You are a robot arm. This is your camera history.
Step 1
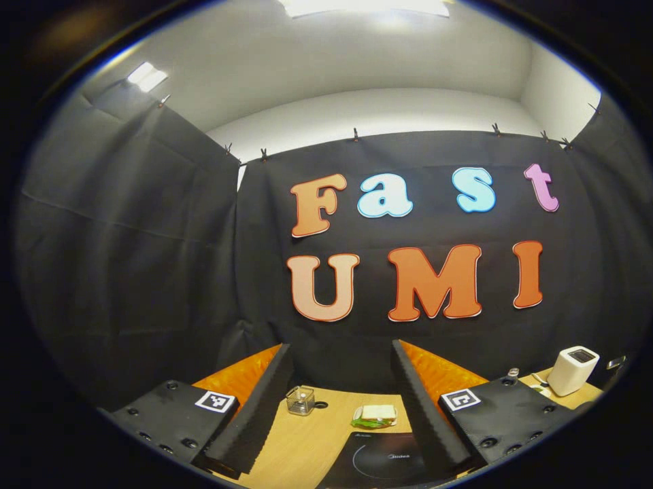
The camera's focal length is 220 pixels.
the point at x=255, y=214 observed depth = 102 cm
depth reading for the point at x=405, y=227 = 76 cm
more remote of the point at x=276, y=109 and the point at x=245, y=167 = The point at x=276, y=109
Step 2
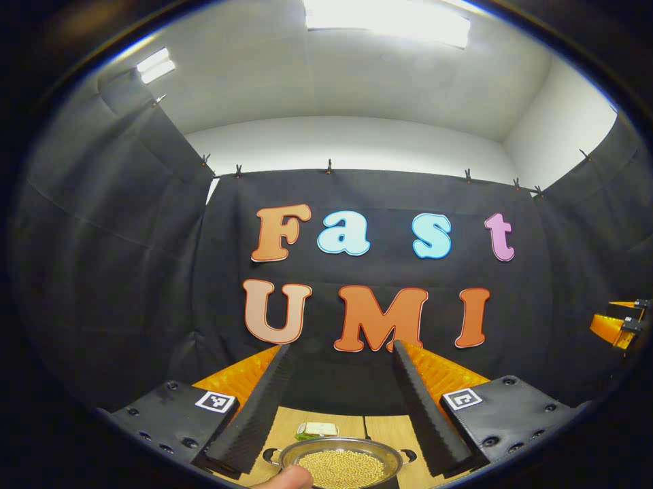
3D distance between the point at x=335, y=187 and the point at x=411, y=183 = 39 cm
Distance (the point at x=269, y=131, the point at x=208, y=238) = 185 cm
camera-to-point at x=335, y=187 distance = 105 cm
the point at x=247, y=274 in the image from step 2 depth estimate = 90 cm
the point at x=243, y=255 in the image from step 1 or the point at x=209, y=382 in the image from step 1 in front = The point at x=209, y=382 in the image from step 1
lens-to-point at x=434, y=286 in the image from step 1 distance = 66 cm
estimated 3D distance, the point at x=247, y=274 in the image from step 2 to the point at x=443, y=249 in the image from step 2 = 86 cm
